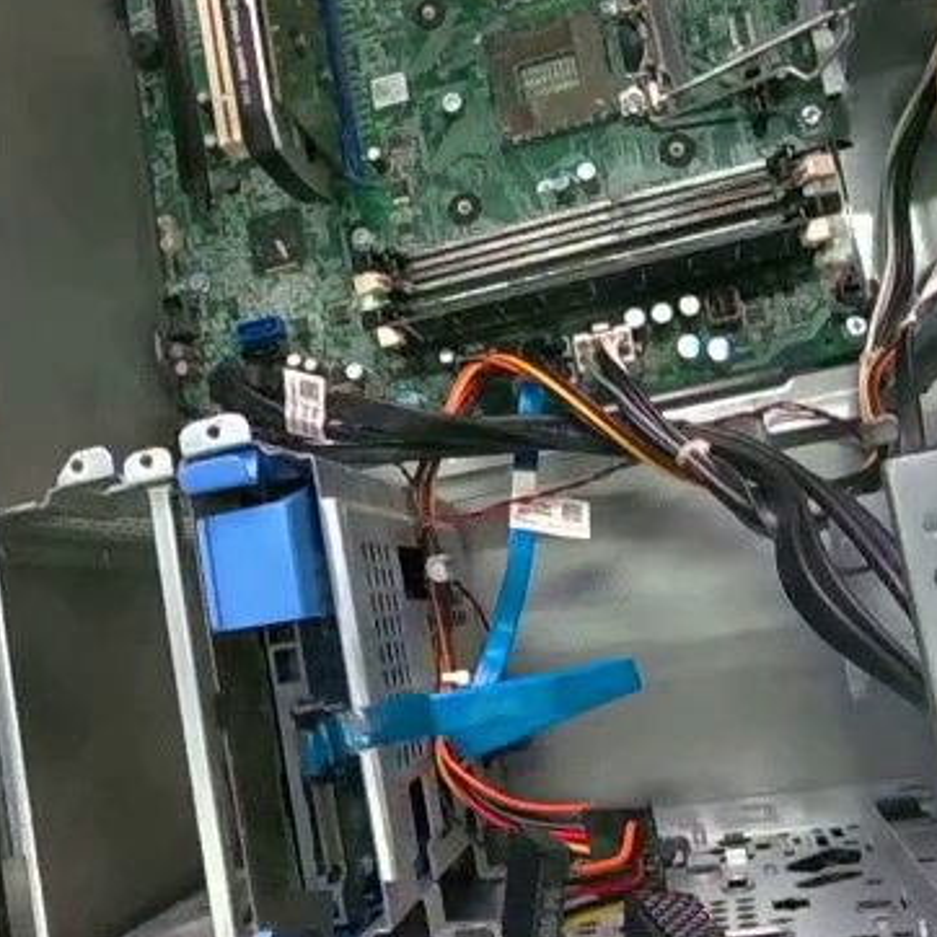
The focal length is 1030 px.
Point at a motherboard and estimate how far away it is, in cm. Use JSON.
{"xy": [451, 133], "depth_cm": 37.3}
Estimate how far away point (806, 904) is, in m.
0.262
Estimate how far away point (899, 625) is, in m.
0.257
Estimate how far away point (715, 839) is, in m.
0.342
